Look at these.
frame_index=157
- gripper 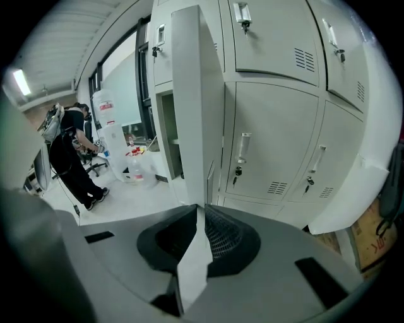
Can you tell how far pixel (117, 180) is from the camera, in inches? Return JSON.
{"result_in": 50.3}
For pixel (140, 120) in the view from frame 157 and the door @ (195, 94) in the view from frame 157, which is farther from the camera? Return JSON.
{"result": "pixel (140, 120) in the view from frame 157"}
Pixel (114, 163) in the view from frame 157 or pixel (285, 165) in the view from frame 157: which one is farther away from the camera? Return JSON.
{"result": "pixel (114, 163) in the view from frame 157"}
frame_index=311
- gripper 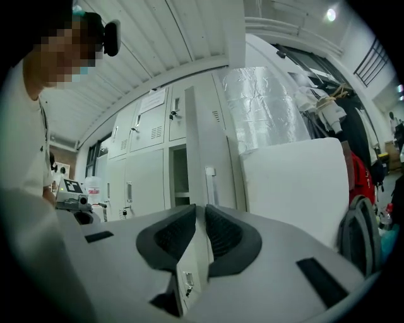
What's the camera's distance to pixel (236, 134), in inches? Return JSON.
{"result_in": 14.3}
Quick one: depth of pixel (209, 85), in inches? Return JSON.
{"result_in": 17.6}
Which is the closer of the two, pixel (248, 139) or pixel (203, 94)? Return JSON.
{"result": "pixel (248, 139)"}
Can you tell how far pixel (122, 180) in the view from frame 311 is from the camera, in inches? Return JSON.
{"result_in": 18.8}
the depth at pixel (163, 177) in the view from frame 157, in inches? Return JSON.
{"result_in": 49.0}
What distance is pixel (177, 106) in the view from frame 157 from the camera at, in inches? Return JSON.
{"result_in": 3.1}
